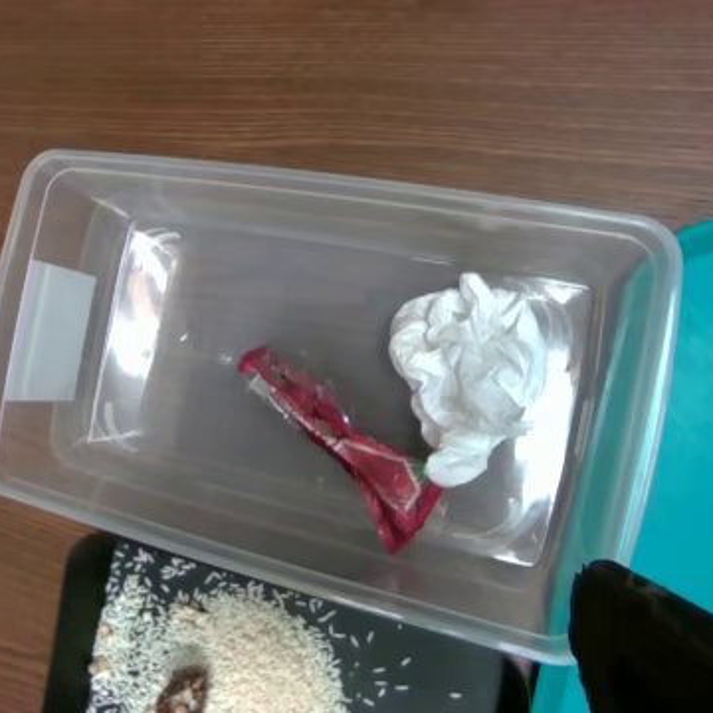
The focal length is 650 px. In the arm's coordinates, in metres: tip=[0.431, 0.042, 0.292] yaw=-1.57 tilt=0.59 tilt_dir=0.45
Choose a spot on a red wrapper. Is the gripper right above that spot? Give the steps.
Red wrapper: pixel (399, 494)
Spot straight below the gripper: (399, 454)
Gap right in the picture ≈ 0.000 m
Gap up in the picture ≈ -0.022 m
Picture right, in the arm's axes = (cos(yaw), sin(yaw)) = (cos(-1.57), sin(-1.57)) = (0.001, -1.000)
Picture up, in the arm's axes = (-sin(yaw), cos(yaw)) = (1.000, 0.001)
Move = gap right × picture right + gap up × picture up = 0.000 × (0.001, -1.000) + (-0.022) × (1.000, 0.001) = (-0.022, 0.000) m
New position = tip + move = (0.431, 0.042) + (-0.022, 0.000) = (0.409, 0.042) m
Length of the move = √((-0.022)² + 0.000²) = 0.022 m
Lined up (within 0.02 m)? 0.022 ≥ 0.02, so no
